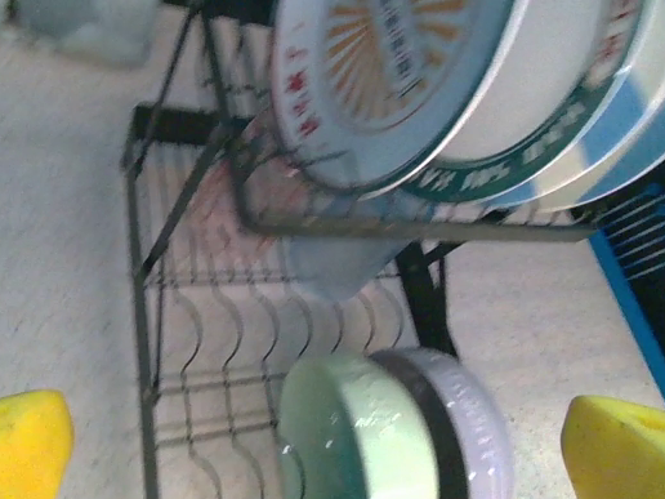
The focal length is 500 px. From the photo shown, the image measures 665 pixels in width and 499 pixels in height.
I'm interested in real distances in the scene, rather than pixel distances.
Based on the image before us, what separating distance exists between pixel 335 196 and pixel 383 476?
15.9cm

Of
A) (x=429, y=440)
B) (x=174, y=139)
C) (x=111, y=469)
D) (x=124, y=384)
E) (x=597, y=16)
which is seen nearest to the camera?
(x=597, y=16)

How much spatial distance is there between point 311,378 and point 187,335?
0.130 m

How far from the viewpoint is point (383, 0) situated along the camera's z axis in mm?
265

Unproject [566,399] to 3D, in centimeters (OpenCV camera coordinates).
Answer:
(28.2, 18.0, 62.1)

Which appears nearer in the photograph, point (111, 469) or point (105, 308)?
point (111, 469)

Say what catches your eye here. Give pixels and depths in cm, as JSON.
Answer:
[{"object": "sunburst-patterned round plate", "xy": [398, 44], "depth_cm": 25.4}]

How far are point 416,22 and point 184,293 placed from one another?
30.9 centimetres

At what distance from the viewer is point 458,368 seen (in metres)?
0.368

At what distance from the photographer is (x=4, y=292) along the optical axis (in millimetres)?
379

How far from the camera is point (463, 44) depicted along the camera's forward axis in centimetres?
21.5

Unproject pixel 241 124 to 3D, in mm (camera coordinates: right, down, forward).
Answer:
(-45, -62, 245)

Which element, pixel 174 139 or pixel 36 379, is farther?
pixel 174 139

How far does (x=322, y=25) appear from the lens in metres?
0.308

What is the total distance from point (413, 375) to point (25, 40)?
481 millimetres

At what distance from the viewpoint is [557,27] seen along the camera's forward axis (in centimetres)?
24.5

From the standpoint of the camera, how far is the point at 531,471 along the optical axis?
1.793 ft

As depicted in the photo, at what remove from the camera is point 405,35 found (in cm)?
25.0
